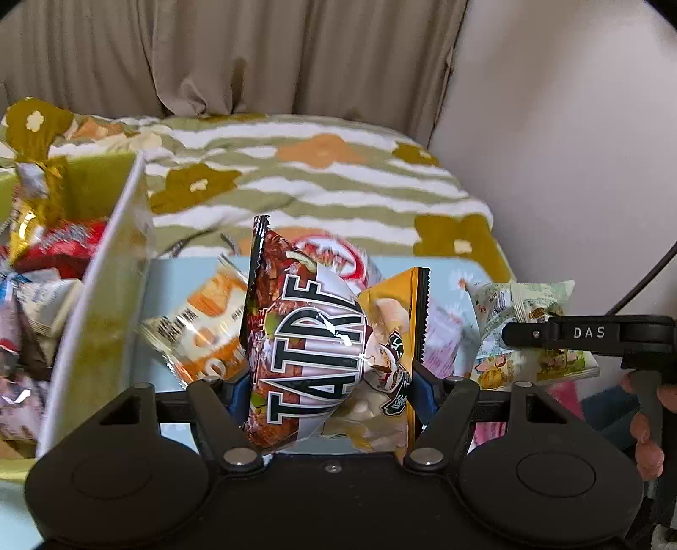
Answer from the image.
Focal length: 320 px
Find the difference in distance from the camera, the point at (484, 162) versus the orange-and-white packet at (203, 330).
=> 78.8 centimeters
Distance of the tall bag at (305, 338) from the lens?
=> 11.3 centimeters
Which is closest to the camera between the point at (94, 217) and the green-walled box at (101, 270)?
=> the green-walled box at (101, 270)
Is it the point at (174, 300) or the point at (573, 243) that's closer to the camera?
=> the point at (174, 300)
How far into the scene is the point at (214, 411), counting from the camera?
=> 7.9 centimeters
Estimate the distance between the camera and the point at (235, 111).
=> 110.9 centimeters
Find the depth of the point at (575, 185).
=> 64.8 centimeters
